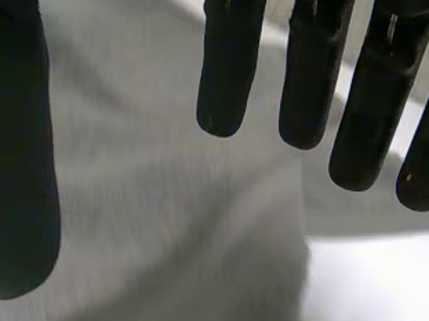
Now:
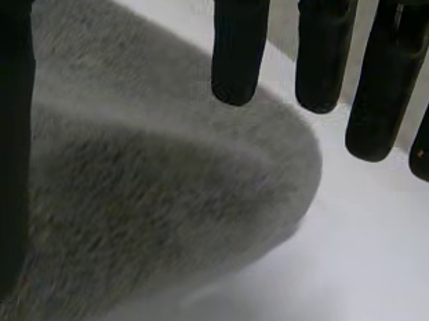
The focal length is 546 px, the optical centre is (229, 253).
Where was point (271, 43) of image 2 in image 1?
hidden
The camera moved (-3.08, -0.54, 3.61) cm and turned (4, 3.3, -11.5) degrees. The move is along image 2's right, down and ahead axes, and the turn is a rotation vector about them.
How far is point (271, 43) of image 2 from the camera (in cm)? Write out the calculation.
Match in image 1: hidden, so can't triangulate
Estimated depth ≈ 68.7 cm
